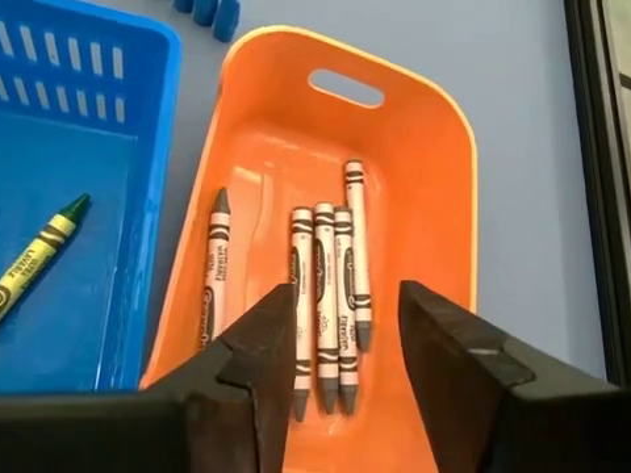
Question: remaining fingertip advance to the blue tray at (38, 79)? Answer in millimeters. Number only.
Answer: 72

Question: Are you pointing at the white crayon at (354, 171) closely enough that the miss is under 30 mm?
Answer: yes

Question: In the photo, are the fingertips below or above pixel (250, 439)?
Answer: above

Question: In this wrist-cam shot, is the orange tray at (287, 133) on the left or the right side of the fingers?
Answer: left

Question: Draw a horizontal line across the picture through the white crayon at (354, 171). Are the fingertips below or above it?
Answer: below

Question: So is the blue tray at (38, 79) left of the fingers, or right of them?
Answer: left

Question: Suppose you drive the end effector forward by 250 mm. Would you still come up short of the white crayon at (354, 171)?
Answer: no

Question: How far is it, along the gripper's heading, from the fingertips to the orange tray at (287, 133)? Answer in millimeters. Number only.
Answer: 113

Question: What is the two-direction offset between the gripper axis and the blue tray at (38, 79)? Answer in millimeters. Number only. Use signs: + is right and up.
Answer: -110, 55

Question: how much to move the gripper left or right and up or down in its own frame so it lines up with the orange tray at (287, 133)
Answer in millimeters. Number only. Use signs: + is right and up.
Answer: -20, 30

